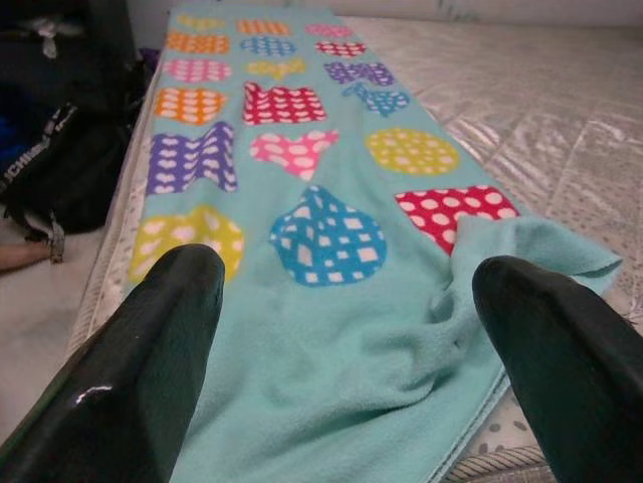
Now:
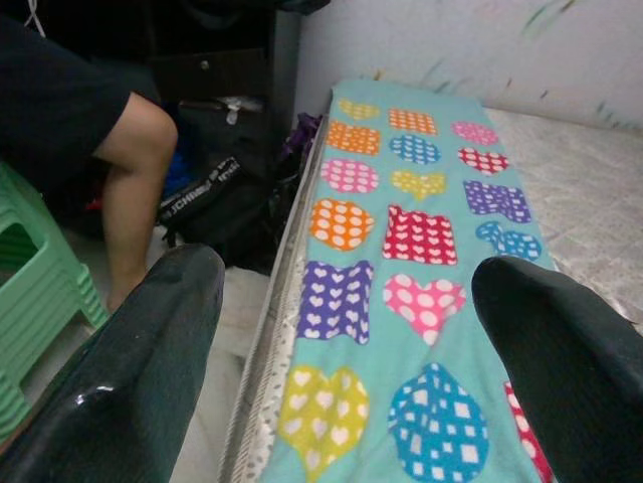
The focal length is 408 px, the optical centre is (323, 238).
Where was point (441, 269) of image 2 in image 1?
[311, 124]
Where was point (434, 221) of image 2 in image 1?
[297, 92]
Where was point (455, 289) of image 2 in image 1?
[328, 136]
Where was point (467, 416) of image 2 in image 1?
[360, 227]
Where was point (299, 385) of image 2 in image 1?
[152, 234]
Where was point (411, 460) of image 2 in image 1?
[301, 270]
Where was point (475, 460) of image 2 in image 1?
[375, 258]
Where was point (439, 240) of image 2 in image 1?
[305, 105]
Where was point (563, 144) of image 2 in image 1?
[415, 34]
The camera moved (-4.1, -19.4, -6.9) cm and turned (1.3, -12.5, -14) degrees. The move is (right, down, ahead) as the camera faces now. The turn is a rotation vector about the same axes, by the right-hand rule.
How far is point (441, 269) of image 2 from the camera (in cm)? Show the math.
Match in image 1: (311, 124)
Lens distortion: small
Without the rotation = (311, 124) rotated by (-1.3, 12.5, 14) degrees = (428, 143)
Shift in y = 143 − 269 = -126 px
Pixels from centre = 143 − 238 = -95 px
Depth = (focal length × move down − pixels from centre × move ahead) ÷ shift = (408 × (-19.4) − (-95) × (-6.9)) ÷ (-126) = (-7915.2 − 655.5) ÷ (-126) = -8570.7 ÷ (-126) = 68.0 cm
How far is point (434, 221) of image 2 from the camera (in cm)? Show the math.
Match in image 1: (297, 92)
Lens distortion: small
Without the rotation = (297, 92) rotated by (-1.3, 12.5, 14) degrees = (421, 109)
Shift in y = 109 − 221 = -112 px
Pixels from centre = 109 − 238 = -129 px
Depth = (focal length × move down − pixels from centre × move ahead) ÷ shift = (408 × (-19.4) − (-129) × (-6.9)) ÷ (-112) = (-7915.2 − 890.1) ÷ (-112) = -8805.3 ÷ (-112) = 78.6 cm
